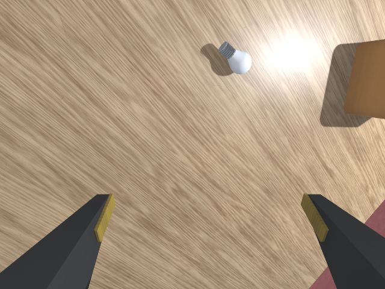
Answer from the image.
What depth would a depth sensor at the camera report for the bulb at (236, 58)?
Roughly 23.7 centimeters
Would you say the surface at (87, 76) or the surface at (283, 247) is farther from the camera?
The surface at (283, 247)
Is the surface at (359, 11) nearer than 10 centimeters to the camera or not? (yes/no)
No
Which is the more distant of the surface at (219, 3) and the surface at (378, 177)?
The surface at (378, 177)
